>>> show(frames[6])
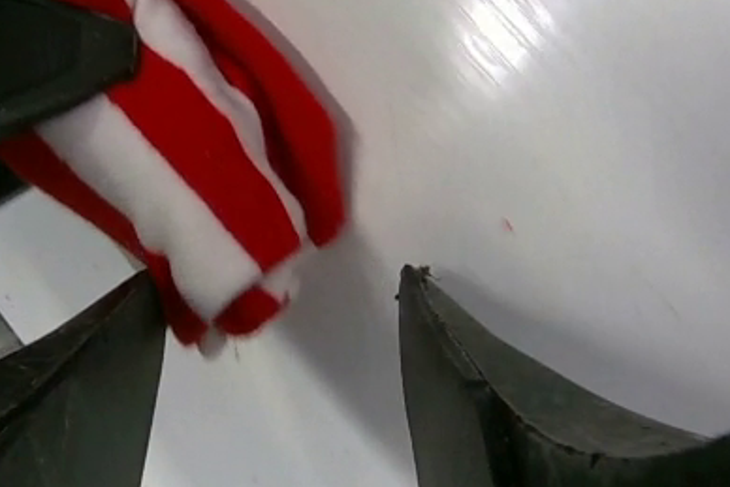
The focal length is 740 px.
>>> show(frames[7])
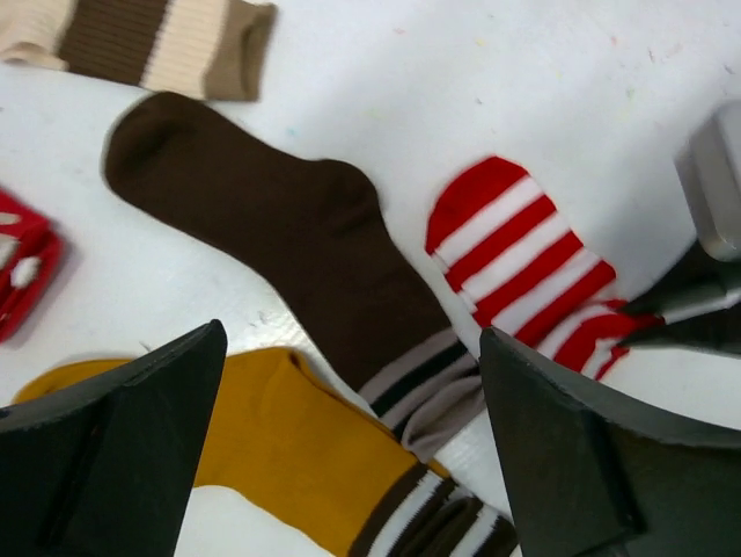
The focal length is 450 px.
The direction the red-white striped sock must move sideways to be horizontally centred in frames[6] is right.
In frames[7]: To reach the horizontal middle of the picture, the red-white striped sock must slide left.
